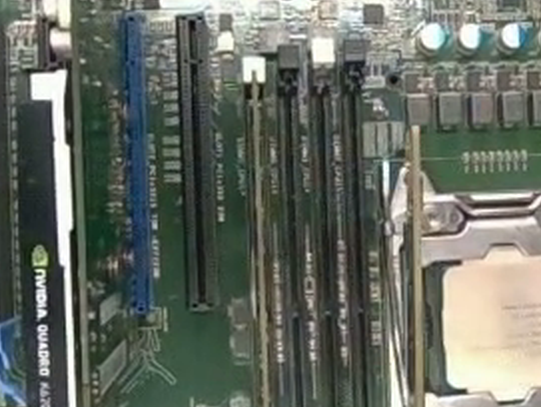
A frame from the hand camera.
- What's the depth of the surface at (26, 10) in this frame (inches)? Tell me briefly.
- 9.9 inches from the camera.
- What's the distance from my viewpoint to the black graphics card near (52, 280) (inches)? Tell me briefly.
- The camera is 7.2 inches from the black graphics card near (52, 280).
